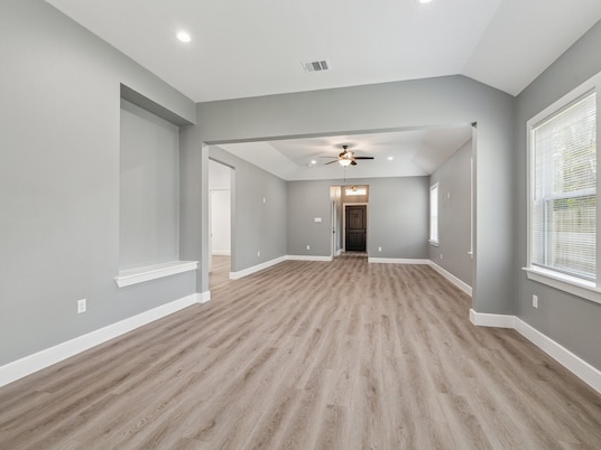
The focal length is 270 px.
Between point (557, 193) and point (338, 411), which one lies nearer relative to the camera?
point (338, 411)

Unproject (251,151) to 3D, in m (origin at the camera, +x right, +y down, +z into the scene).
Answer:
(-1.08, -1.65, 6.08)

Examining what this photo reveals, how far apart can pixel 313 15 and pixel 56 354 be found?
3.64 m

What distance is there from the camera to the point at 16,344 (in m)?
2.12

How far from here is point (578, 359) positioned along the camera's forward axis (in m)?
2.04

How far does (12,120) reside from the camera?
6.85ft

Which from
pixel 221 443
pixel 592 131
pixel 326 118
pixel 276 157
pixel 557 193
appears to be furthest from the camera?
pixel 276 157

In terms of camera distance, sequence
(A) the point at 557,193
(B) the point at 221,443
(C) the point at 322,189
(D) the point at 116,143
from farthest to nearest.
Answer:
(C) the point at 322,189 → (D) the point at 116,143 → (A) the point at 557,193 → (B) the point at 221,443

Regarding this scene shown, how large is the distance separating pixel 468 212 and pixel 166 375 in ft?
16.3

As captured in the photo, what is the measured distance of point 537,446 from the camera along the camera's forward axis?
1411 millimetres

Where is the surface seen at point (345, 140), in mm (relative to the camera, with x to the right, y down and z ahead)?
(971, -1790, 5643)

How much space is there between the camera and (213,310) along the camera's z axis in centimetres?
374

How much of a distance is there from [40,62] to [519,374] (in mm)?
4606

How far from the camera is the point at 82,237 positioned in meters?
2.58

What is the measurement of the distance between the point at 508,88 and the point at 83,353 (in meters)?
5.10

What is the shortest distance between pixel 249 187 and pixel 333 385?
521 cm

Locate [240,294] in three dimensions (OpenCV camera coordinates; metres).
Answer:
(-0.99, 1.16, 4.54)

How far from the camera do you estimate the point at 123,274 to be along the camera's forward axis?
309 cm

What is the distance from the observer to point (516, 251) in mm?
2977

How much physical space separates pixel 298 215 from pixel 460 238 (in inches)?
194

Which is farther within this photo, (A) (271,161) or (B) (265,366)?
(A) (271,161)

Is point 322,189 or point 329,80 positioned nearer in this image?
point 329,80

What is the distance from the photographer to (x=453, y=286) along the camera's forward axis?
5130 mm
